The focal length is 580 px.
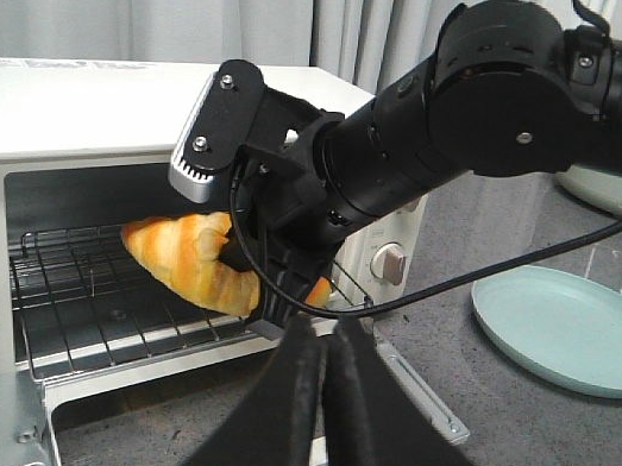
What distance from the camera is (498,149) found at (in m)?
0.238

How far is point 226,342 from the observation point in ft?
1.502

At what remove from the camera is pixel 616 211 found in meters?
0.860

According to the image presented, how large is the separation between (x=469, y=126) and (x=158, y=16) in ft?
1.607

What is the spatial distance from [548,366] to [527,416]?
54 mm

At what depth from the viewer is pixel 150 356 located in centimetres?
43.2

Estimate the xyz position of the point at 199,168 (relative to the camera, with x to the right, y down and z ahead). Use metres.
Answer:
(-0.055, -0.032, 0.286)

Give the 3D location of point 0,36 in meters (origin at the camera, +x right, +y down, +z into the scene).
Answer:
(-0.307, -0.195, 0.578)

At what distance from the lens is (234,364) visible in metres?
0.491

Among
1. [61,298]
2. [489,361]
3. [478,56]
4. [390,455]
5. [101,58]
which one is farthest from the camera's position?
[101,58]

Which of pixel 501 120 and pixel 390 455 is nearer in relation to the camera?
pixel 390 455

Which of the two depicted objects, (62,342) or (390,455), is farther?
(62,342)

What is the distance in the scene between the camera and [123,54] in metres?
0.647

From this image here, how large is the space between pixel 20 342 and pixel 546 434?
39.4cm

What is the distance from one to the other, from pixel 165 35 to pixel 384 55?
336 mm

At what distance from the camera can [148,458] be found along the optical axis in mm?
404

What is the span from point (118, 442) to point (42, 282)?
0.570 feet

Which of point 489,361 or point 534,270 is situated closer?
point 489,361

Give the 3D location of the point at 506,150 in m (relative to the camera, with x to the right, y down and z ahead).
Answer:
(0.081, -0.034, 0.238)

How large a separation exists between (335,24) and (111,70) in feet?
1.144

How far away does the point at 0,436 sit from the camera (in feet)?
1.175

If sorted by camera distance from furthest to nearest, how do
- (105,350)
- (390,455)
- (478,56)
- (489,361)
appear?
(489,361) → (105,350) → (478,56) → (390,455)

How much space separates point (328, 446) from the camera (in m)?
0.098
